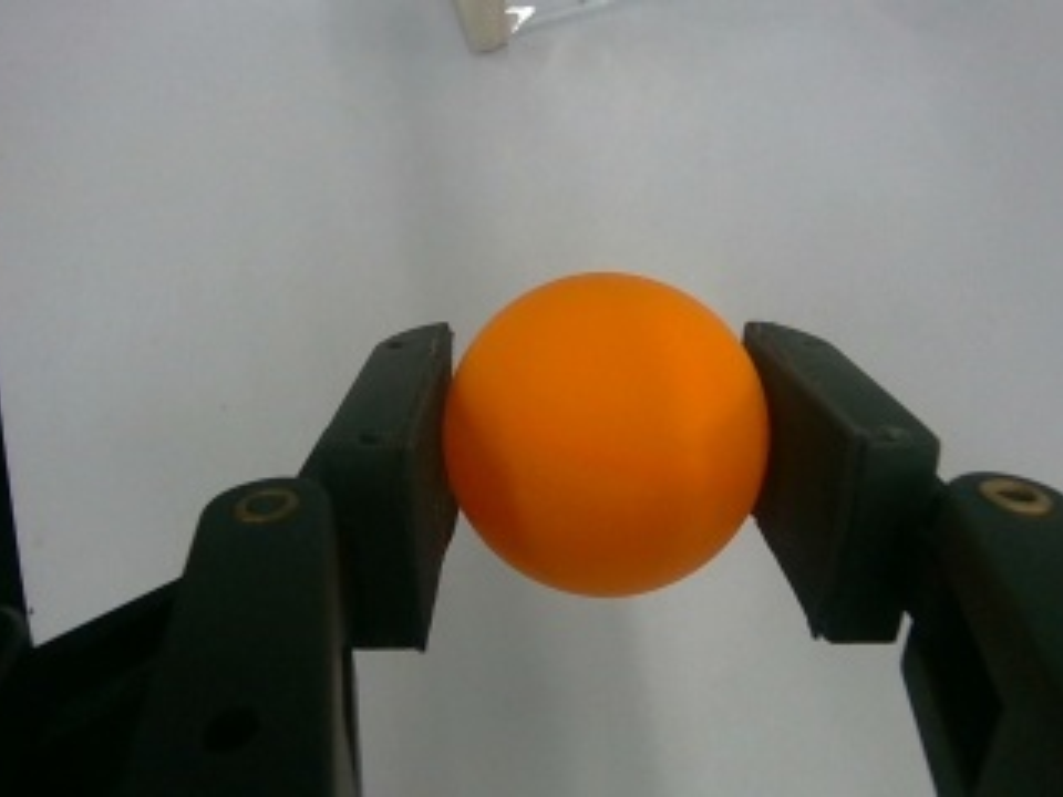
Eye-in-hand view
How far should the jaws open to grab the orange ball near x=602, y=406 (cm)?
4.3cm

Estimate the distance from the camera to the orange ball near x=602, y=406. Give it in cm.
8.9cm

